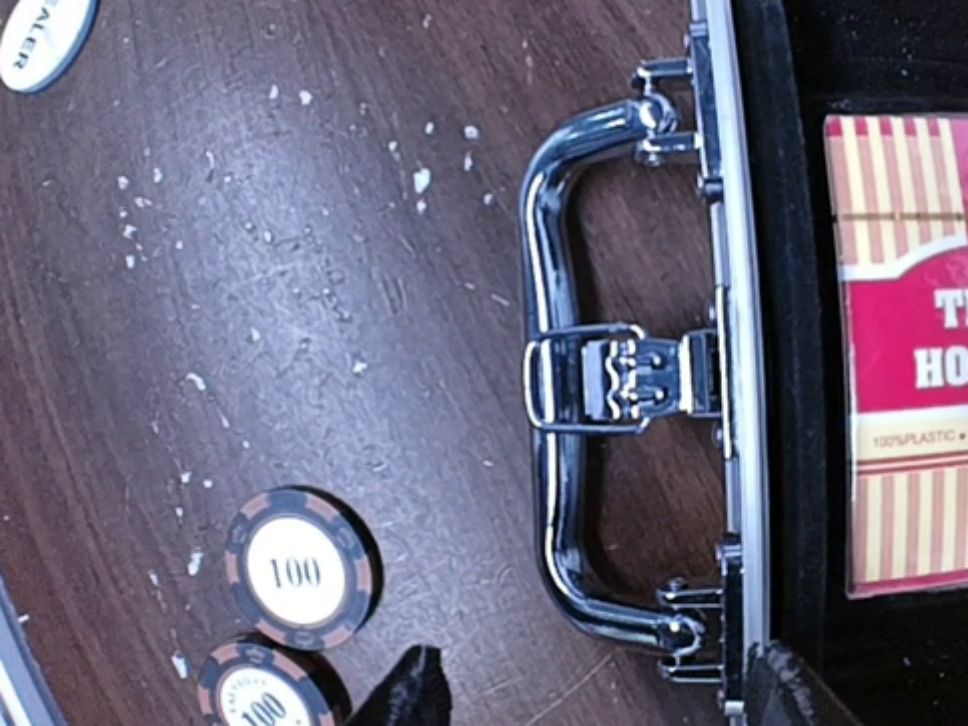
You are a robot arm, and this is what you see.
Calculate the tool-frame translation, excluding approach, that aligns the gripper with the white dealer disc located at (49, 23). Left by 7.1 in, up by 4.3 in.
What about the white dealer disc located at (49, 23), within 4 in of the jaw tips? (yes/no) No.
